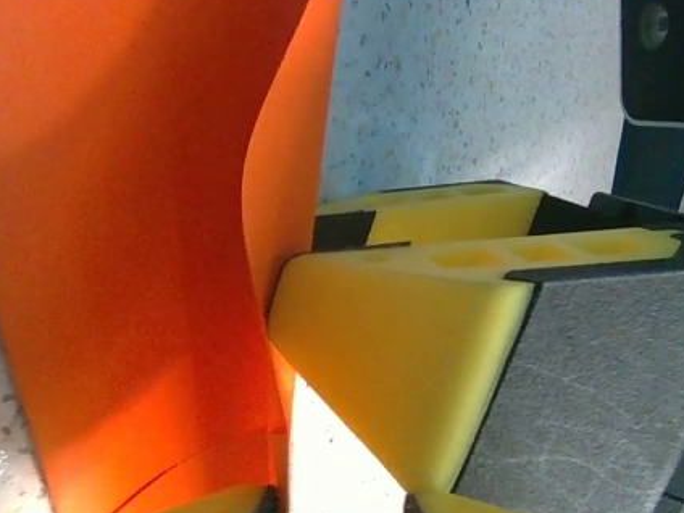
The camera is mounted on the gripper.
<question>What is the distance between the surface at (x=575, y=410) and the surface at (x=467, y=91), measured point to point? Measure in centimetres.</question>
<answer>Roughly 15.4 cm</answer>
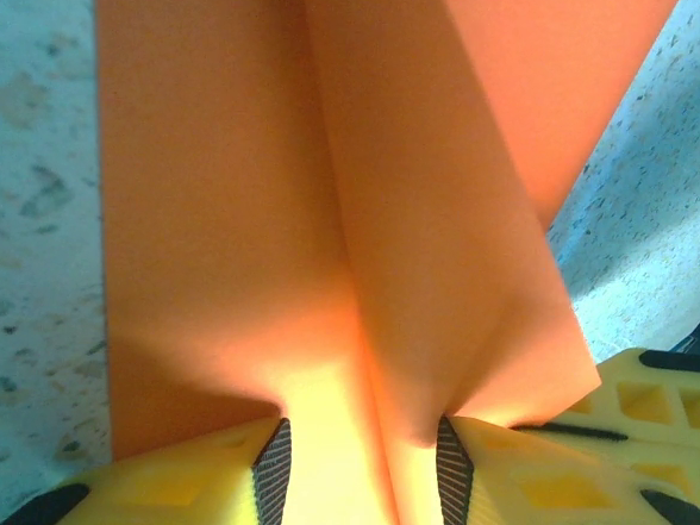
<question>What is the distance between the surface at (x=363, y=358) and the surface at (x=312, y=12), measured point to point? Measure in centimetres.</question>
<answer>Roughly 6.3 cm</answer>
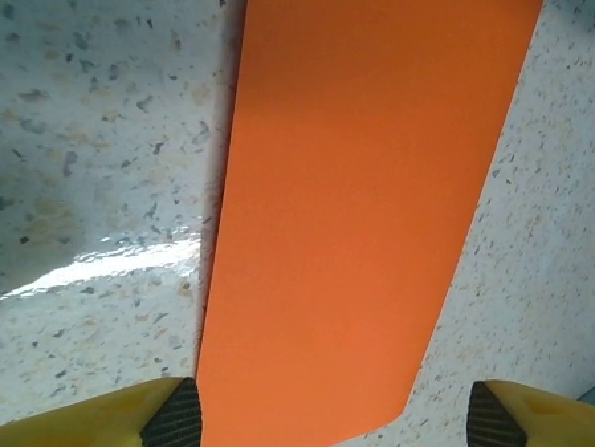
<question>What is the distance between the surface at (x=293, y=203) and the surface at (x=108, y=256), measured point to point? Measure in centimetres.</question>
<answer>Roughly 4.8 cm</answer>
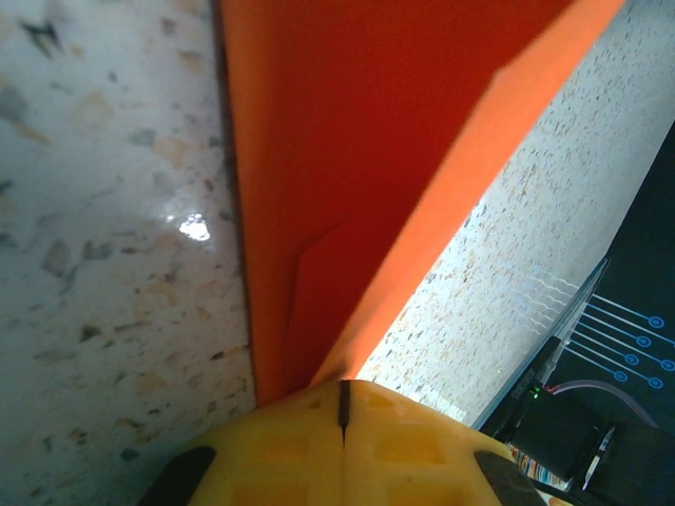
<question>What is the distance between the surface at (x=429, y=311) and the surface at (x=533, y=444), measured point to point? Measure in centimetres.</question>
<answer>Roughly 32.4 cm</answer>
